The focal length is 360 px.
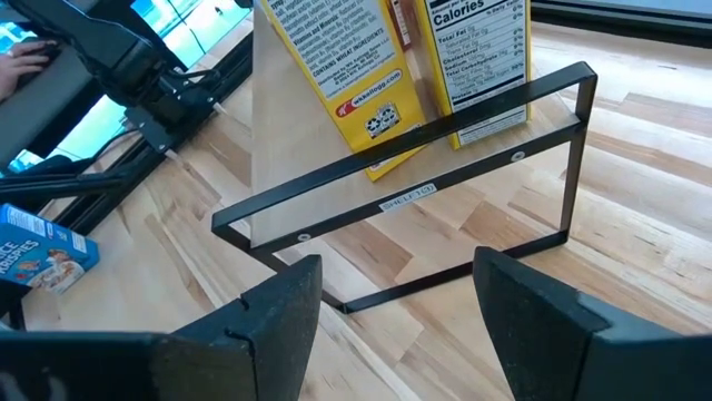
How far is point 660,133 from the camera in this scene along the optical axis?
12.24 inches

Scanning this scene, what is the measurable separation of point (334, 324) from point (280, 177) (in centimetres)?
16.2

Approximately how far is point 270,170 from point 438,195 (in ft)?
0.588

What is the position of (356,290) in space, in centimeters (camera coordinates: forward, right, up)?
(34.5, -0.6, -8.4)

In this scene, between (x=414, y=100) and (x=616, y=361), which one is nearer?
(x=616, y=361)

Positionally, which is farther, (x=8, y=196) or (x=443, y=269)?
(x=8, y=196)

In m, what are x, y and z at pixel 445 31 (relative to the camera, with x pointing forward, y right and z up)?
(0.141, 0.032, 0.066)

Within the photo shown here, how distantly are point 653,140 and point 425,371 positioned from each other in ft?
0.907

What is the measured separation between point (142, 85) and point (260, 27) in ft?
0.850

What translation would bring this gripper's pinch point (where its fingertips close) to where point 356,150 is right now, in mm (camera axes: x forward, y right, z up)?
(78, -14, 45)

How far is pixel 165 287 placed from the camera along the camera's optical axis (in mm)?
442

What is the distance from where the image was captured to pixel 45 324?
1.617ft

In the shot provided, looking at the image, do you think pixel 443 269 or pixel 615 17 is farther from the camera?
pixel 615 17

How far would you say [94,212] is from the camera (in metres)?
0.560

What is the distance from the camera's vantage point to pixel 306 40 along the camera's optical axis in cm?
13.9

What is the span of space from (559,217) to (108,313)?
53.2 centimetres

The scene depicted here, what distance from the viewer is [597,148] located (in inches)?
12.82

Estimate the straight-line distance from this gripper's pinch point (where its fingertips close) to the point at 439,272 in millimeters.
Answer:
225

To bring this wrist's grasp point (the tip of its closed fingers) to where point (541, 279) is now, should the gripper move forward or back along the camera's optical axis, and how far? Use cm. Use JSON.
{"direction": "back", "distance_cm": 2.8}

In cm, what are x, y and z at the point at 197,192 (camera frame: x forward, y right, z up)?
(51.4, -23.7, 1.3)

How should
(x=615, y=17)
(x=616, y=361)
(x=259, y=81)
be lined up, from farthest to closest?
(x=615, y=17) → (x=259, y=81) → (x=616, y=361)

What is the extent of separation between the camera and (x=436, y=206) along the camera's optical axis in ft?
1.176

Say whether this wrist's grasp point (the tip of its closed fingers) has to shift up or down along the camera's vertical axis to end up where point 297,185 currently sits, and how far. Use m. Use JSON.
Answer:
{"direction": "up", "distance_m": 0.027}

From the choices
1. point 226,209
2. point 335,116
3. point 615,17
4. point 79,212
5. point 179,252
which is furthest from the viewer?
point 79,212

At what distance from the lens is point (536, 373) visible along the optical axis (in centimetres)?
7.3

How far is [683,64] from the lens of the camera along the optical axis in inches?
13.17

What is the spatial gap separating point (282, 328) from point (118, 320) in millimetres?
487
